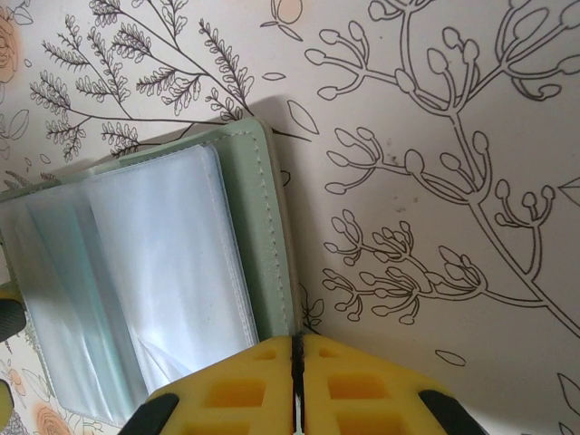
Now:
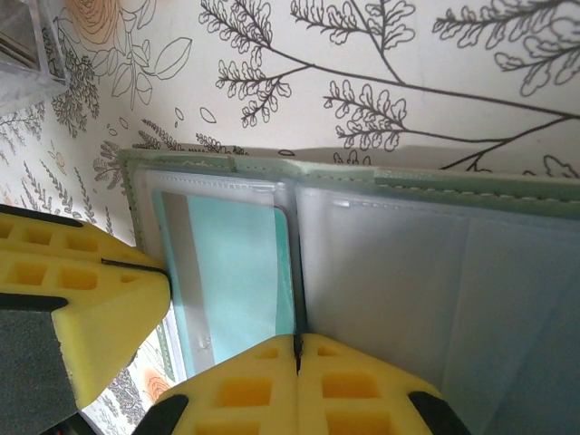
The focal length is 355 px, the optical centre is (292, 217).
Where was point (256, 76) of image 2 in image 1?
[67, 127]
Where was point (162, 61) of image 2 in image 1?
[13, 127]
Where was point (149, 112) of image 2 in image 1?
[9, 165]
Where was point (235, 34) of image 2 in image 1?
[51, 104]
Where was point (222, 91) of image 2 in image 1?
[50, 140]
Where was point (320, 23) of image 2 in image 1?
[90, 91]
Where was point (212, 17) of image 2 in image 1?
[37, 95]
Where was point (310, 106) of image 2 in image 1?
[96, 140]
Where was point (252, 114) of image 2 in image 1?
[69, 152]
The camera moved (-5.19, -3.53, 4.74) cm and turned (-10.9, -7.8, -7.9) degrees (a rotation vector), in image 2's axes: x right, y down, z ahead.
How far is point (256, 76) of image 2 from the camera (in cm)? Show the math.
Same point in image 1: (67, 127)
Lens distortion: small
Without the rotation = (67, 127) rotated by (10.9, 7.8, 7.9) degrees = (135, 32)
Parallax in x = 135 − 256 = -121 px
Pixels from centre = 135 − 292 = -157 px
Depth = (focal length × move right − pixels from centre × move ahead) ÷ parallax = (355 × (-5.19) − (-157) × 4.74) ÷ (-121) = (-1842.45 − (-744.18)) ÷ (-121) = -1098.27 ÷ (-121) = 9.1 cm
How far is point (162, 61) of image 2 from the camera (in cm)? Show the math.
Same point in image 1: (13, 127)
Lens distortion: small
Without the rotation = (13, 127) rotated by (10.9, 7.8, 7.9) degrees = (85, 28)
Parallax in x = 85 − 162 = -77 px
Pixels from centre = 85 − 292 = -207 px
Depth = (focal length × move right − pixels from centre × move ahead) ÷ parallax = (355 × (-5.19) − (-207) × 4.74) ÷ (-77) = (-1842.45 − (-981.18)) ÷ (-77) = -861.27 ÷ (-77) = 11.2 cm
